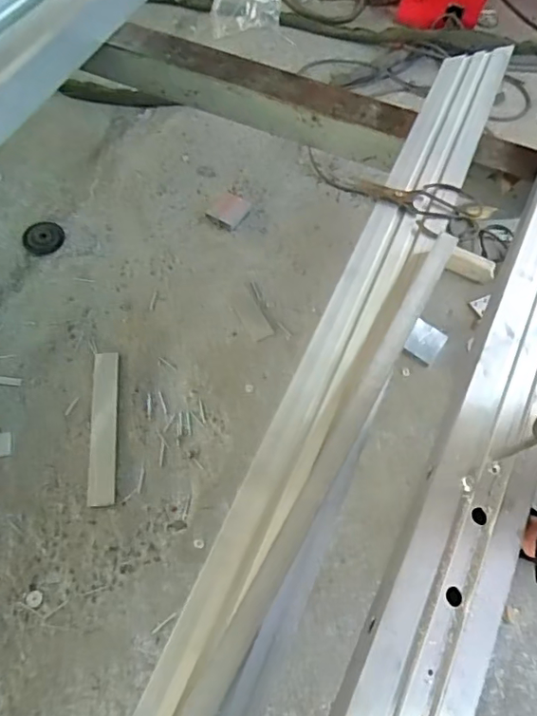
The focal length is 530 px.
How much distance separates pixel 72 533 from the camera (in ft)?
3.287

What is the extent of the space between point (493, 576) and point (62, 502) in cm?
81.0

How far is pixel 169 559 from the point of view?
0.985 meters

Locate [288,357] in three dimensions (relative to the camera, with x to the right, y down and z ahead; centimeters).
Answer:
(4.6, -0.1, 119.0)

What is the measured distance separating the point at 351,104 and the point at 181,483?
775 millimetres

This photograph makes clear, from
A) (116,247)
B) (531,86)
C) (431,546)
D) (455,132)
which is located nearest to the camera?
(431,546)

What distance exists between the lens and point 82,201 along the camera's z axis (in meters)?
1.366

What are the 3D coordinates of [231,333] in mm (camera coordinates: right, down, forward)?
(-85, -55, 1209)

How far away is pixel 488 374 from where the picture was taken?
2.008 ft

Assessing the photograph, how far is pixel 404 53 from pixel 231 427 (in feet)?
4.493

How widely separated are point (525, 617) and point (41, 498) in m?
0.930

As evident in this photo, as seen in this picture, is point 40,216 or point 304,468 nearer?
point 304,468

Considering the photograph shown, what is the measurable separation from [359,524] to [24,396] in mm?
748

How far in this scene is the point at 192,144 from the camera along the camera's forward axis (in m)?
1.490

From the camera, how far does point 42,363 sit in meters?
1.171

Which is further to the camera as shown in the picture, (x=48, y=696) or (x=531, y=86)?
(x=531, y=86)

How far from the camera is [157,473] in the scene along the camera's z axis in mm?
1066

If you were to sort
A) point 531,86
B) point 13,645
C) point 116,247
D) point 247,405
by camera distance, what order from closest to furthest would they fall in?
point 13,645 < point 247,405 < point 116,247 < point 531,86

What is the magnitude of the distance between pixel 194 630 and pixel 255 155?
1271 mm

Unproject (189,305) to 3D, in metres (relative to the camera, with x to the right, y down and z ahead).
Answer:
(-0.184, -0.123, 1.237)

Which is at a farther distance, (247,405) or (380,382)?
(247,405)

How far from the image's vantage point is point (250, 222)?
136.8 cm

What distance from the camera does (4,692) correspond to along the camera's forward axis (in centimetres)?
88.5
